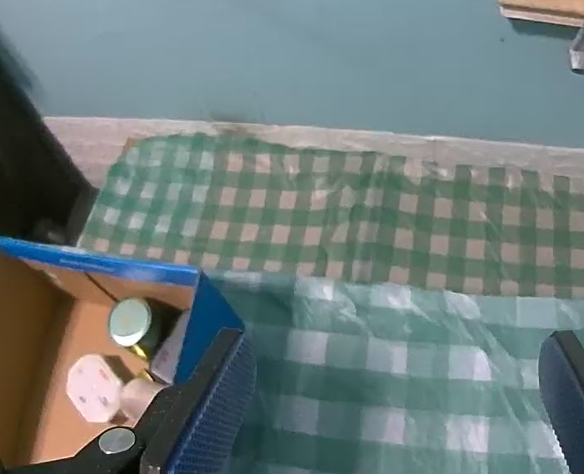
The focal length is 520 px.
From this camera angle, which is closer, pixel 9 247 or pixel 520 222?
pixel 9 247

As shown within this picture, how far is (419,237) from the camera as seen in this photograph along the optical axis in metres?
0.83

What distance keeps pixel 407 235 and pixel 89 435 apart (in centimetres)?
58.6

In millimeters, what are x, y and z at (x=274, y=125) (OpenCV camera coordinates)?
(-37, -209, 968)

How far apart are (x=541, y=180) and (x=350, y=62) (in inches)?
15.53

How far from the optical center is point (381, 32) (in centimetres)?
70.4

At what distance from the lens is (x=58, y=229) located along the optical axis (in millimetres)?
1233

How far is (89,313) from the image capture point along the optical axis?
497 mm

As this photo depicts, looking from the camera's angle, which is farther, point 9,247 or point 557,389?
point 9,247

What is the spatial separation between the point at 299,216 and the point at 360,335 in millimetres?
502

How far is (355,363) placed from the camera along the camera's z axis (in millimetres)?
420

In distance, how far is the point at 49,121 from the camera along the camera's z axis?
1155mm

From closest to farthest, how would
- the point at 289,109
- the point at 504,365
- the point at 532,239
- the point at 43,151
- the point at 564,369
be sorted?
1. the point at 564,369
2. the point at 504,365
3. the point at 532,239
4. the point at 289,109
5. the point at 43,151

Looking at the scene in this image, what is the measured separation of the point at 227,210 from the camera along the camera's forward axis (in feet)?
3.16

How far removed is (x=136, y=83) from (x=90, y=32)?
14.3 centimetres

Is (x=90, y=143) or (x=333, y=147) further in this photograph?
(x=90, y=143)

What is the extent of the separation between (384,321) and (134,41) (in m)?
0.69

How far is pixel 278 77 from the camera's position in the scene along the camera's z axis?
84.6 cm

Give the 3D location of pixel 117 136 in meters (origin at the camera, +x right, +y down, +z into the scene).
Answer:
(-0.408, -0.222, 1.130)

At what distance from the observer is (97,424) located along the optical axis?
0.44 m

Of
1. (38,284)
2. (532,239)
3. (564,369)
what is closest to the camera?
(564,369)

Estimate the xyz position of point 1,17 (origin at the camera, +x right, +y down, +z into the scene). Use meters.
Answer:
(-0.615, -0.420, 0.864)

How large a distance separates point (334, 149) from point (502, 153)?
308 mm
